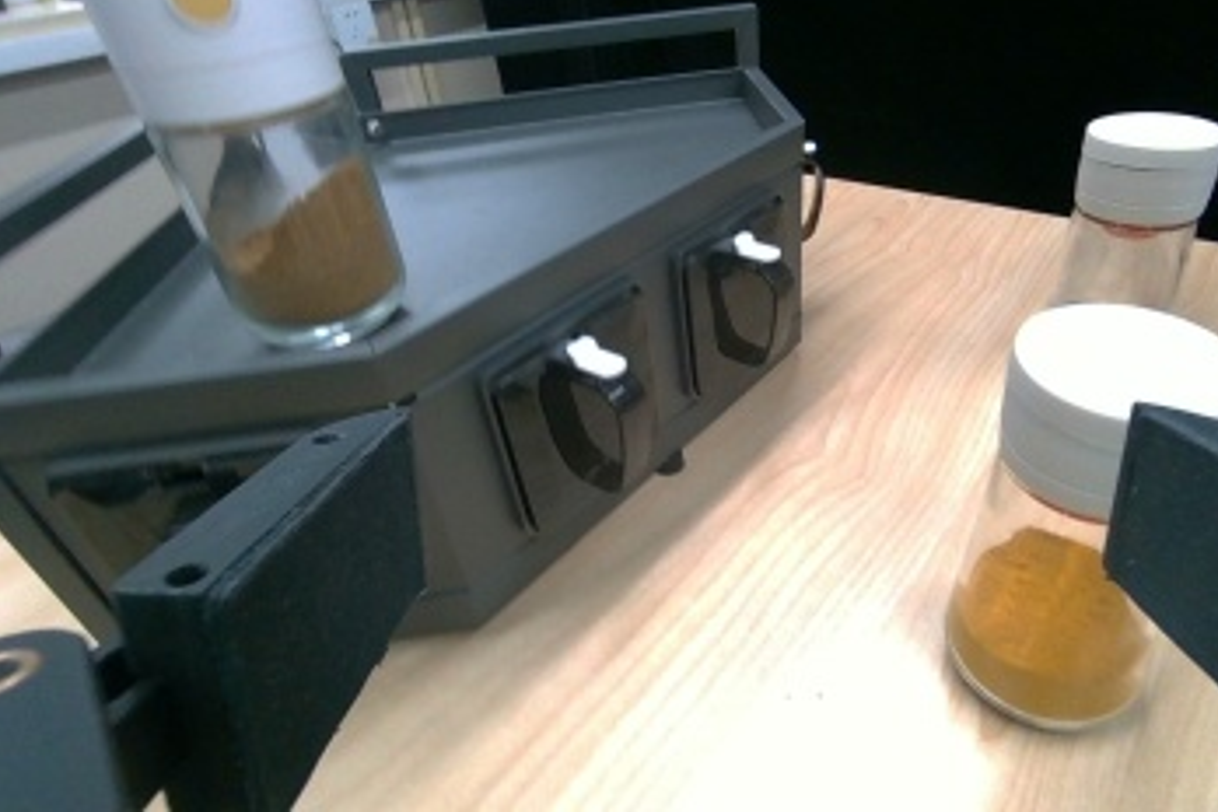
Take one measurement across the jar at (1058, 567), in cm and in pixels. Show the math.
Physical span ≈ 14.1 cm
Edge pixels: (1007, 711), (1151, 313)
Apparent span = √((1151 - 1007)² + (711 - 313)²) = 423 px
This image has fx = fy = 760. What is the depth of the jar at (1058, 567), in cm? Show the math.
Distance from the camera = focal length × physical span / apparent span = 760 × 14.1 / 423 = 25.3 cm
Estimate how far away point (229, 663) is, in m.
0.063
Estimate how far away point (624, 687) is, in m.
0.286
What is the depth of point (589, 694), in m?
0.284
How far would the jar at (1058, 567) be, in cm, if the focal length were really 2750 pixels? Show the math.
Distance from the camera = focal length × physical span / apparent span = 2750 × 14.1 / 423 = 91.7 cm
